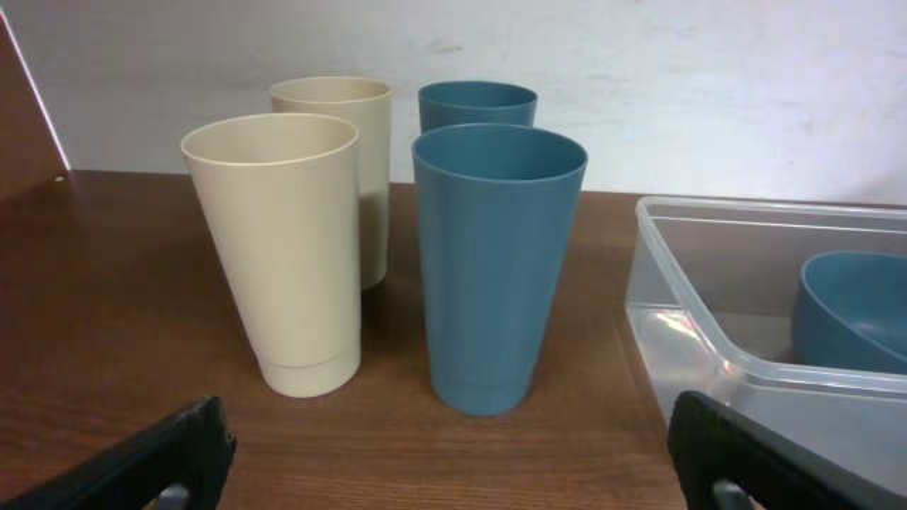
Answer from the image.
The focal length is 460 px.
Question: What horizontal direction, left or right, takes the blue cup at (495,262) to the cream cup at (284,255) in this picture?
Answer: left

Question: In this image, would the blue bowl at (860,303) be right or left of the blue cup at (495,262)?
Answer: right

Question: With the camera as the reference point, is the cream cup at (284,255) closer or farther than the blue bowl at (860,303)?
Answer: closer

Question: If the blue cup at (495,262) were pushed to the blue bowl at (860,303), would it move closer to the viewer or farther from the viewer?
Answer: farther

